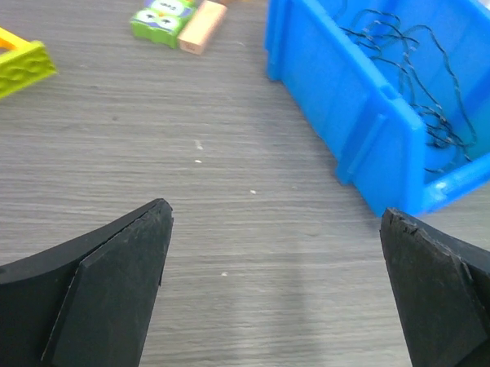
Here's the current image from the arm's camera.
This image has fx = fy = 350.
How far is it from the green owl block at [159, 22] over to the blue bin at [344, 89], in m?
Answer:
0.224
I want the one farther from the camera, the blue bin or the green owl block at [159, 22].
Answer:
green owl block
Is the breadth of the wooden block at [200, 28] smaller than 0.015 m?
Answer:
No
